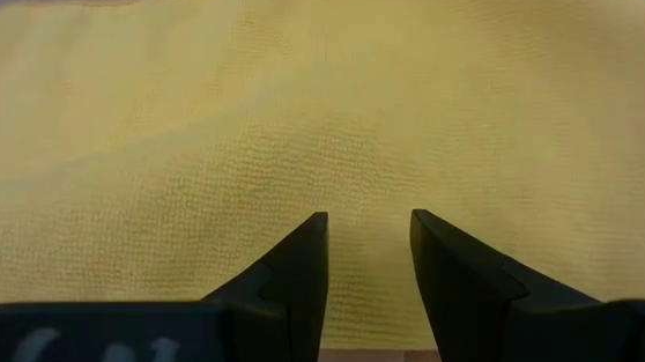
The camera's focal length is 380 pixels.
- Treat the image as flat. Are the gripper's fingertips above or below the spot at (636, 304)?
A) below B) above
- B
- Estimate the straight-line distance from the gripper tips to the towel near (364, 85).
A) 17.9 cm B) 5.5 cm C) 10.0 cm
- B
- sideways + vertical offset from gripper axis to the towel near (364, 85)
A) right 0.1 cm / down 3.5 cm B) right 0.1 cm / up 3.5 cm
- B
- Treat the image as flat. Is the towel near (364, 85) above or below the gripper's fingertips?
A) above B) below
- A
